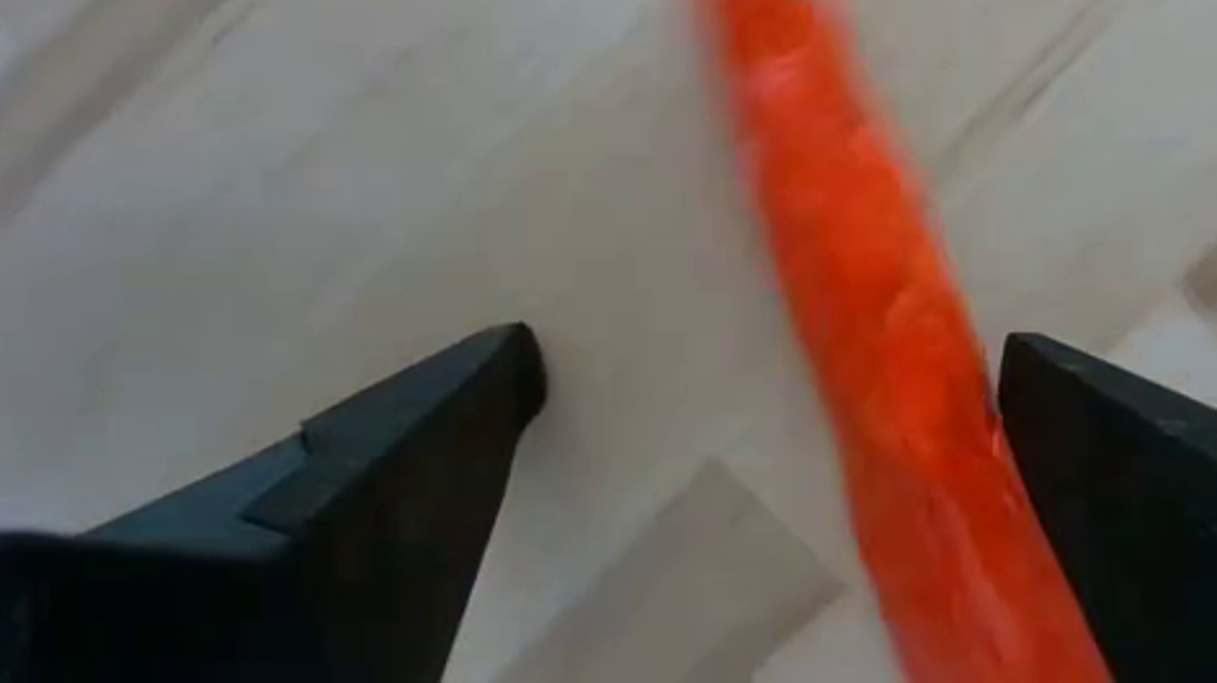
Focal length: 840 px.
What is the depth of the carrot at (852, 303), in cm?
10.9
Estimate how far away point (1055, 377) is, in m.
0.094
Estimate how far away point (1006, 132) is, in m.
0.108
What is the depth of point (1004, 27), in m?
0.107
